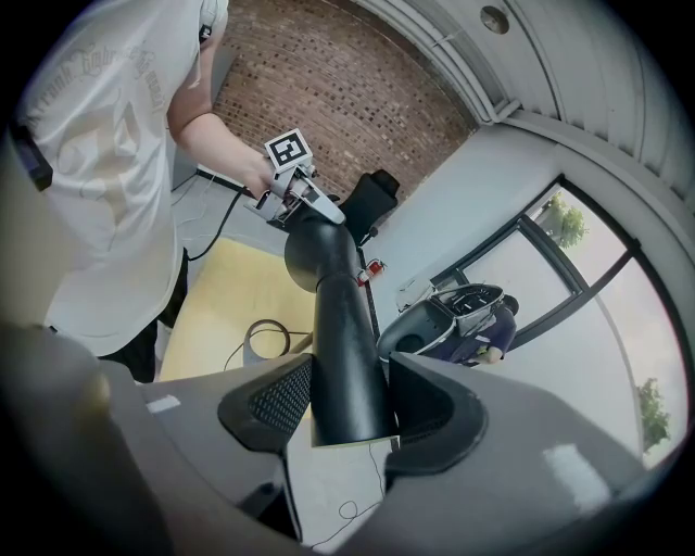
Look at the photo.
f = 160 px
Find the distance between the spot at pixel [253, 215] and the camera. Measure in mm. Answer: 1768 mm
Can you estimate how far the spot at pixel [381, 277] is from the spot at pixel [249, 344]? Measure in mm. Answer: 1757 mm
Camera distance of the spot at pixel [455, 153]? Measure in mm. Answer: 1567 mm
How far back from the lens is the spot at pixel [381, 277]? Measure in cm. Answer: 202.9 cm
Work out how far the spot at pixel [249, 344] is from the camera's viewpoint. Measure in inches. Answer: 16.8 in
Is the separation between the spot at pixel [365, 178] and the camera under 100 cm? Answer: no
